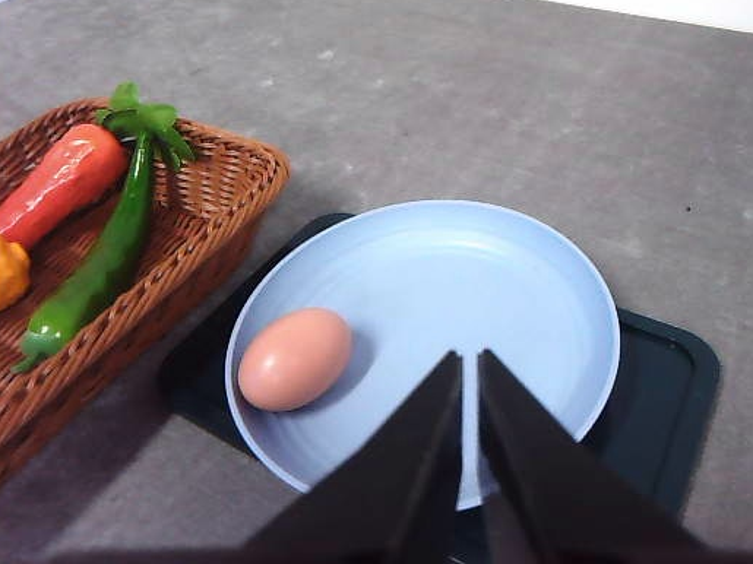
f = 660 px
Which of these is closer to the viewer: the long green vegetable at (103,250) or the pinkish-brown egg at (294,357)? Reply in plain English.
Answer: The closer one is the pinkish-brown egg.
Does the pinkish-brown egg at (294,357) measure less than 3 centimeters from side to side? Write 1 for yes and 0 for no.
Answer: 0
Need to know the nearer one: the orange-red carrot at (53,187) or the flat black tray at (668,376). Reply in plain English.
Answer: The flat black tray, it seems.
